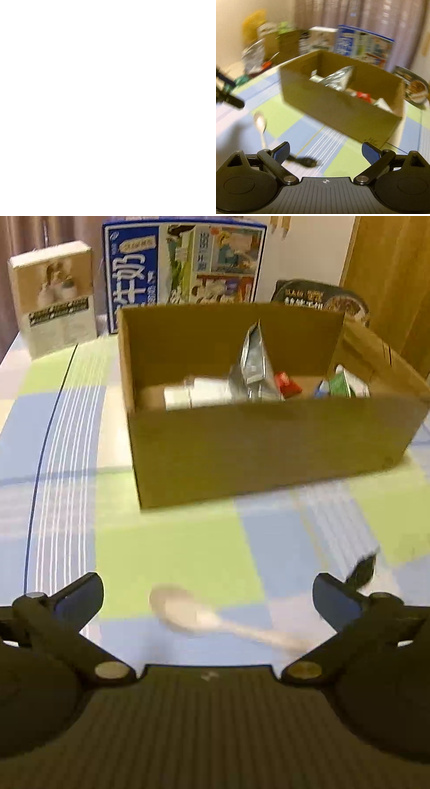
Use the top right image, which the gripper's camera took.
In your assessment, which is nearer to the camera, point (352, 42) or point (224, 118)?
point (224, 118)

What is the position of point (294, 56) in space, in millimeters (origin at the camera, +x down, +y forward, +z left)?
(-656, 1466, 368)

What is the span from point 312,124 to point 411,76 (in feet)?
1.556

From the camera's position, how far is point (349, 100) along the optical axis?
25.2 cm

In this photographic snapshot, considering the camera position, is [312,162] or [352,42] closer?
[312,162]

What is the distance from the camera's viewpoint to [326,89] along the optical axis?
26.6 cm

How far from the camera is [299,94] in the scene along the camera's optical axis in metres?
0.324

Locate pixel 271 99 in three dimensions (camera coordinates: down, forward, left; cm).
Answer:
(-2.5, 37.8, 16.8)

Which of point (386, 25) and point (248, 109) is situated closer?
point (248, 109)

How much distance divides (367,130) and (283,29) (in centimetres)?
149.9

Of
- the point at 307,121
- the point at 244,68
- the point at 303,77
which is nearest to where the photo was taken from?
the point at 303,77

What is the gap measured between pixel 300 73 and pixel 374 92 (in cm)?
27.3

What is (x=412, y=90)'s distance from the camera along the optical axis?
0.443m

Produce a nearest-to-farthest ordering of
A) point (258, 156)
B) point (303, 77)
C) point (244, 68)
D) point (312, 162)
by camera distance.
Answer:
point (258, 156) → point (312, 162) → point (303, 77) → point (244, 68)

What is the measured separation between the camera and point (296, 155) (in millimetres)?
246

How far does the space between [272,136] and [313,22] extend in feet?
5.440

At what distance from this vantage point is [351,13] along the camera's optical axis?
113.5 cm

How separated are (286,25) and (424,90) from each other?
59.92 inches

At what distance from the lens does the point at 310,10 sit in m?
1.344

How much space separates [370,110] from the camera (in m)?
0.239

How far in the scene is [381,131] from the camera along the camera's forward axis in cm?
25.3

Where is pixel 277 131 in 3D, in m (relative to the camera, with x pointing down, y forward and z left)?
(0.060, 0.288, 0.113)

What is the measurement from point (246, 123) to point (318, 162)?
222 mm
